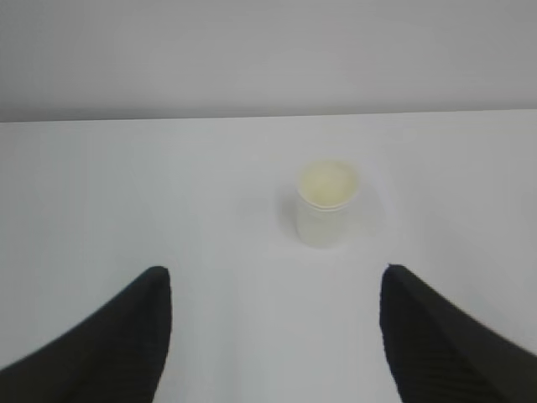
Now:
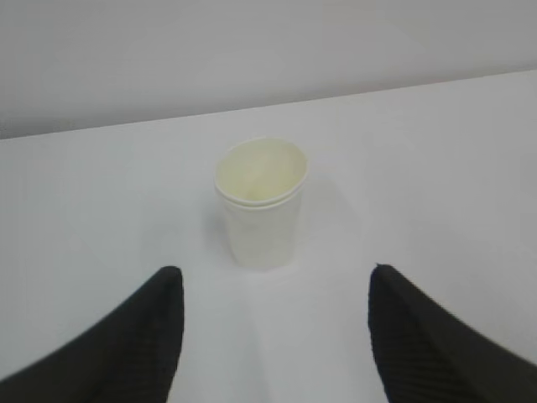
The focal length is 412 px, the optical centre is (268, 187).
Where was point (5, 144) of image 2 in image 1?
[139, 125]
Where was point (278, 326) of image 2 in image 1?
[324, 283]
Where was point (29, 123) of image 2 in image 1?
[153, 109]
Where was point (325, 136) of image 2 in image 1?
[374, 151]
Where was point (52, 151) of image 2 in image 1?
[172, 135]
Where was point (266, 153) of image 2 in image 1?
[331, 169]
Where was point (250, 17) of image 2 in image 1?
[330, 51]
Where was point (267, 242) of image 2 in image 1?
[324, 230]
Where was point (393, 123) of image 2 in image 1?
[429, 147]
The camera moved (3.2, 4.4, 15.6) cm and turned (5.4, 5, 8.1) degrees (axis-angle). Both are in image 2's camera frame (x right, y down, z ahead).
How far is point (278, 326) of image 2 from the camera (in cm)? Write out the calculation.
Match in image 1: (324, 283)
Lens distortion: small
Without the rotation = (324, 283) rotated by (-5.4, -5, -8.1) degrees = (305, 317)
Shift in x = 305 − 278 = 27 px
Pixels from centre = 305 − 268 = 37 px
Depth = (focal length × move right − pixels from centre × move ahead) / shift = (412 × 3.2 − 37 × 15.6) / 27 = (1318.4 − 577.2) / 27 = 741.2 / 27 = 27.5 cm
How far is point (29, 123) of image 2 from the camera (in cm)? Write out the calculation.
Match in image 1: (153, 109)
Lens distortion: small
Without the rotation = (153, 109) rotated by (-5.4, -5, -8.1) degrees = (107, 167)
Shift in x = 107 − 29 = 78 px
Pixels from centre = 107 − 268 = -161 px
Depth = (focal length × move right − pixels from centre × move ahead) / shift = (412 × 3.2 − (-161) × 15.6) / 78 = (1318.4 − (-2511.6)) / 78 = 3830 / 78 = 49.1 cm
